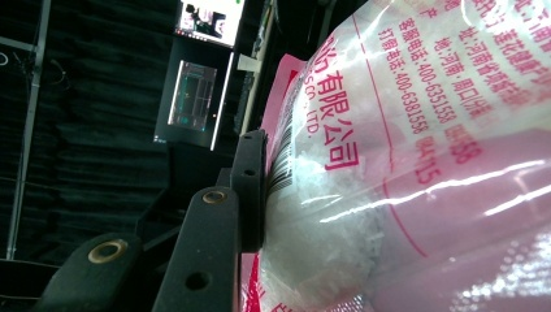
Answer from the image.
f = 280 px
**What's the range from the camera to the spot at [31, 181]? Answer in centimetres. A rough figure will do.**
201cm.

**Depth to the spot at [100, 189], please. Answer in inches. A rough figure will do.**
80in.

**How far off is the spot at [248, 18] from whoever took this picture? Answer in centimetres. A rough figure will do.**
155cm.

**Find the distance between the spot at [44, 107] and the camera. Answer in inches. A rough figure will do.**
77in.

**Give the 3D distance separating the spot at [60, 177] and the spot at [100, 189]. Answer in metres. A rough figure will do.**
0.30m.

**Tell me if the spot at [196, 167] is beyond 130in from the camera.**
No.

